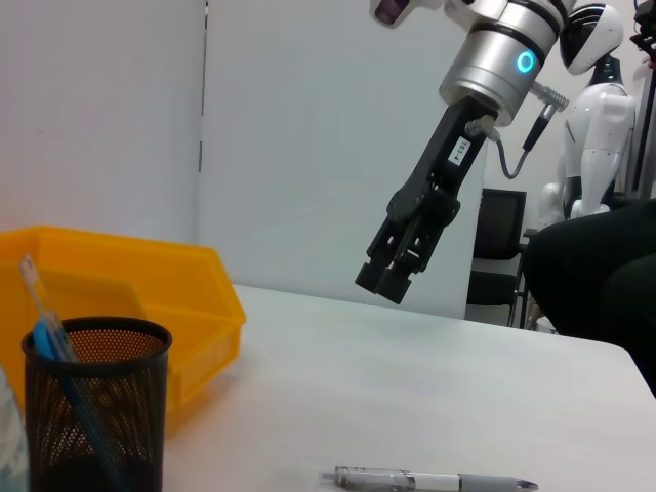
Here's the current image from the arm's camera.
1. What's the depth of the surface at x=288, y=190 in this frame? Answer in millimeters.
888 millimeters.
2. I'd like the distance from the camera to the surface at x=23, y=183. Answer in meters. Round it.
0.58 meters.
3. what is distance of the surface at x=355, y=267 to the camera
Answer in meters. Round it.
0.88 meters.
